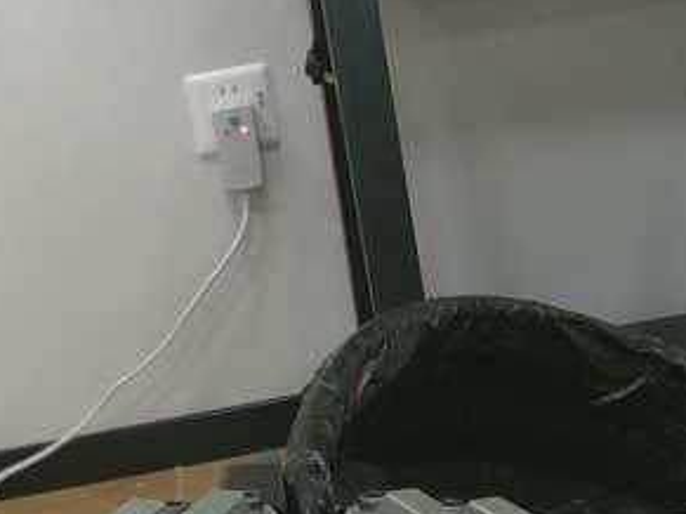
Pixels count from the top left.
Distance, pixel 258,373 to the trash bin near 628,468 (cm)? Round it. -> 76
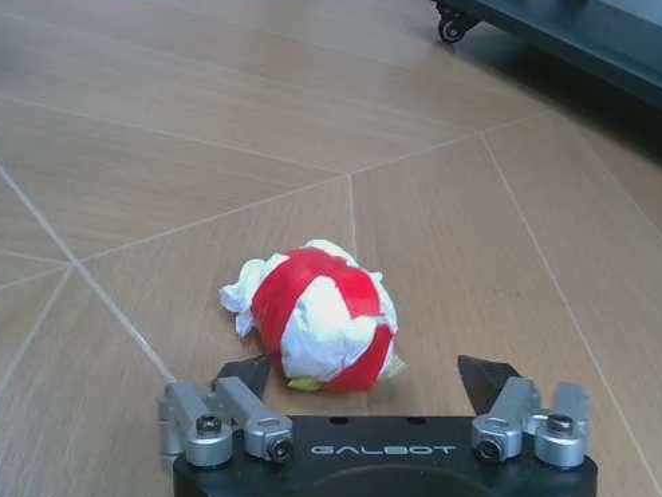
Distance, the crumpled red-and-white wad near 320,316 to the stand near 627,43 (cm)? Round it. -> 65
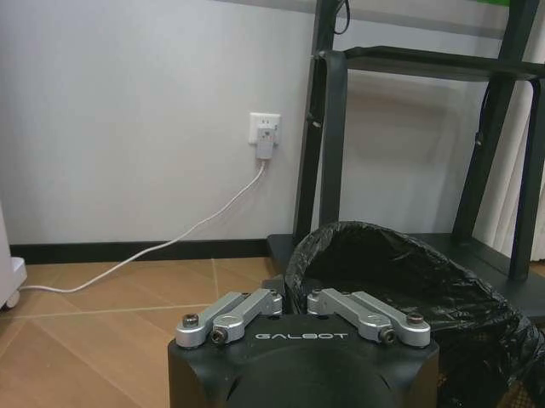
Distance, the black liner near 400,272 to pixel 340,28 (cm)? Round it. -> 79
